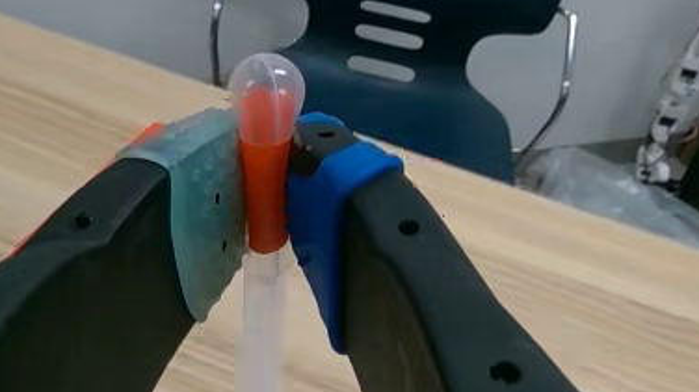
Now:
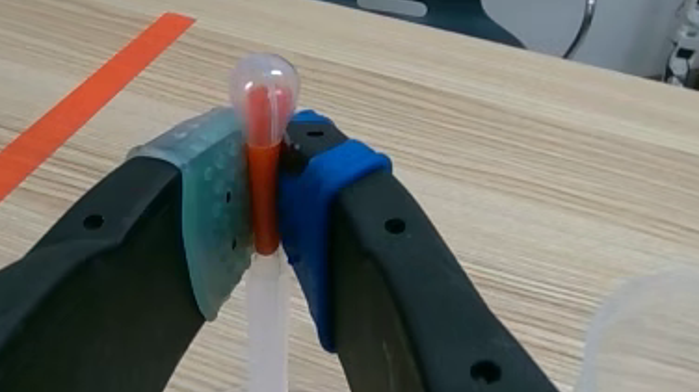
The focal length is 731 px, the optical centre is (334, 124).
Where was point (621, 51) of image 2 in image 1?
[605, 116]
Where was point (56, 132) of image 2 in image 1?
hidden
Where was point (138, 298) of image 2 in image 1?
on the gripper
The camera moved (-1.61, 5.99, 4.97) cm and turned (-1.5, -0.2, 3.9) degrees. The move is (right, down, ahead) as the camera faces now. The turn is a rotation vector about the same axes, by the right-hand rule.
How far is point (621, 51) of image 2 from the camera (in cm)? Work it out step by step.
Match in image 1: (605, 116)
Lens distortion: small
With the camera's turn undone = (605, 116) rotated by (1.5, 0.2, -3.9) degrees = (606, 78)
Shift in y = 78 - 51 = 27 px
Pixels from centre = 78 - 124 = -46 px
Depth = (focal length × move down - pixels from centre × move ahead) / shift = (731 × 5.99 - (-46) × 4.97) / 27 = (4378.69 - (-228.62)) / 27 = 4607.31 / 27 = 170.6 cm
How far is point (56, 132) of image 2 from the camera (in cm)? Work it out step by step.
Match in image 1: hidden, so can't triangulate
Estimated depth ≈ 32.8 cm
